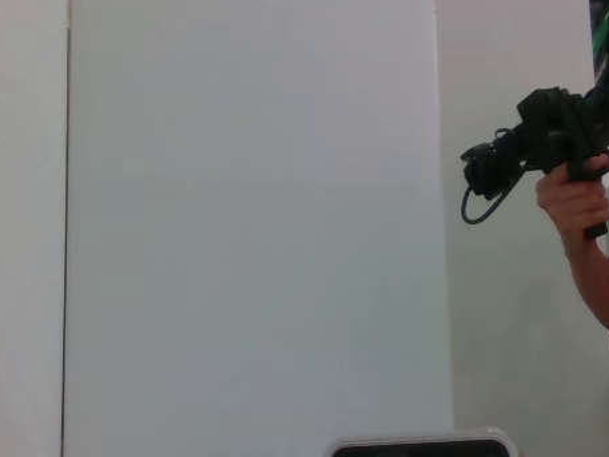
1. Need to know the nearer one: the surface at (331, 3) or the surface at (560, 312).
surface at (331, 3)
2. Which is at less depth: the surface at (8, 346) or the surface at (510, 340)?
surface at (8, 346)
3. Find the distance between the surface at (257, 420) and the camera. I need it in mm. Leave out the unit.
743
